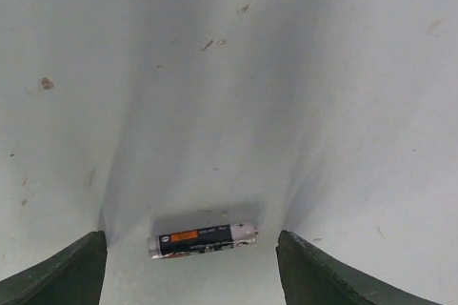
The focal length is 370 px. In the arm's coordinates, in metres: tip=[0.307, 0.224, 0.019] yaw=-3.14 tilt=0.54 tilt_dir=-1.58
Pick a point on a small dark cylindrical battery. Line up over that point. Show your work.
Small dark cylindrical battery: at (205, 240)
Going straight down, the gripper lands at: (190, 238)
Gap right in the image ~ 0.005 m
Gap up in the image ~ 0.002 m
Image right, in the arm's axes = (cos(yaw), sin(yaw)) = (cos(-3.14), sin(-3.14)) = (-1.000, -0.002)
Image up, in the arm's axes = (-sin(yaw), cos(yaw)) = (0.002, -1.000)
Move = gap right * image right + gap up * image up = 0.005 * (-1.000, -0.002) + 0.002 * (0.002, -1.000) = (-0.005, -0.002) m
Goal = tip + move = (0.307, 0.224) + (-0.005, -0.002) = (0.302, 0.222) m
Length of the move = sqrt((-0.005)**2 + (-0.002)**2) = 0.005 m
Lined up to begin with (within 0.02 m)? 0.005 < 0.02, so yes
